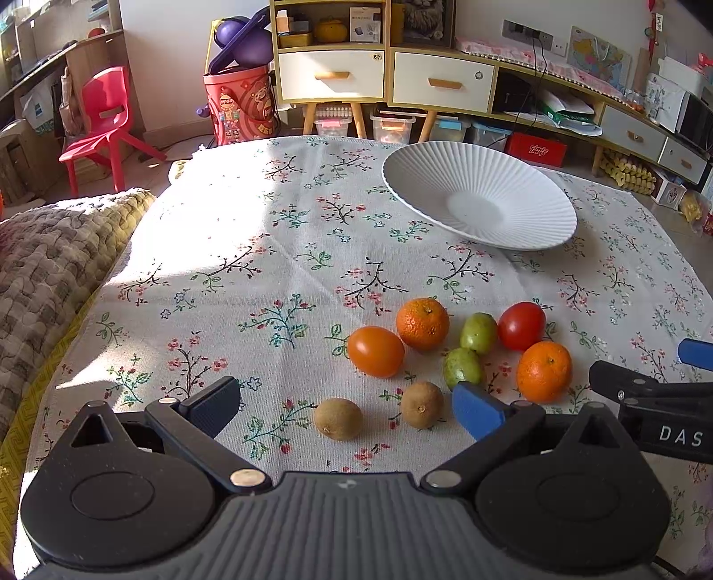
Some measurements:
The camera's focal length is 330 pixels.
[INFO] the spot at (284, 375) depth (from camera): 20.9cm
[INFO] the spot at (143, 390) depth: 19.3cm
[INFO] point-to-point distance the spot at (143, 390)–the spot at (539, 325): 27.6cm
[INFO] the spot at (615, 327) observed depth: 23.2cm
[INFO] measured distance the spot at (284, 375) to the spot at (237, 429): 4.7cm
